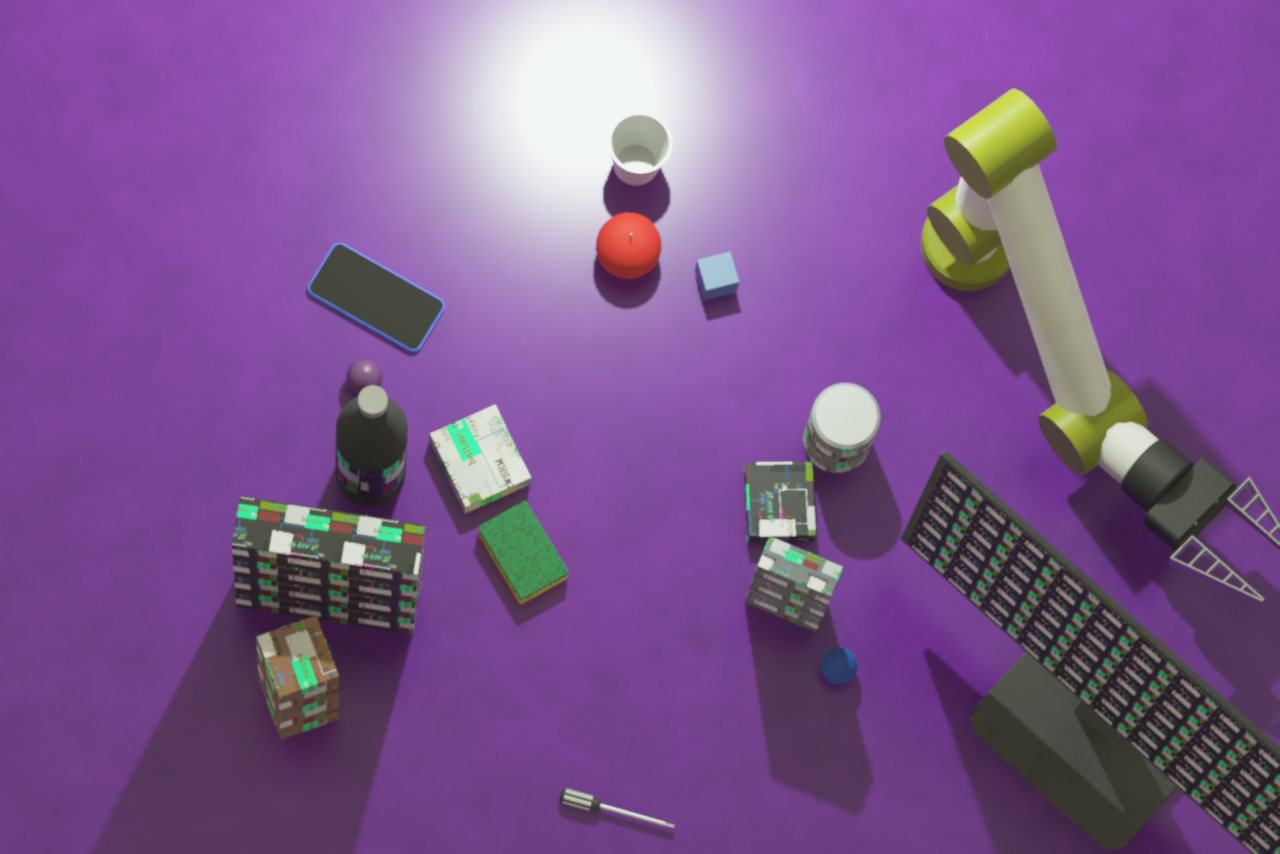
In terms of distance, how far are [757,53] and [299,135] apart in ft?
1.71

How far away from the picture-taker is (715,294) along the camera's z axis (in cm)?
536.8

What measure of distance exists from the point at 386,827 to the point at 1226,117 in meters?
1.24

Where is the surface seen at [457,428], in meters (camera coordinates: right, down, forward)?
(-0.199, 0.002, 5.293)

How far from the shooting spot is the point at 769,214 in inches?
212.97

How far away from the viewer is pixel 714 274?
5346 mm

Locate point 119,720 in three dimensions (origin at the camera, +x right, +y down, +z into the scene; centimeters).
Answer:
(-55.8, 31.5, 521.5)

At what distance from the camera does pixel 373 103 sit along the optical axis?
5.42 metres

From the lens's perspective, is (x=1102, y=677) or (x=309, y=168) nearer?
(x=1102, y=677)

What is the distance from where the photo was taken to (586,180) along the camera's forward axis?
17.738ft

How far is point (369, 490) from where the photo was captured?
205.67 inches

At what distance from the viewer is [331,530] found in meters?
5.00

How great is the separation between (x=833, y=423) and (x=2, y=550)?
90.8 centimetres

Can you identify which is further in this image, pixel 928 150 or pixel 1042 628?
pixel 928 150

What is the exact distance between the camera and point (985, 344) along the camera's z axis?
5385 millimetres

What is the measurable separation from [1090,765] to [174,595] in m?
1.01
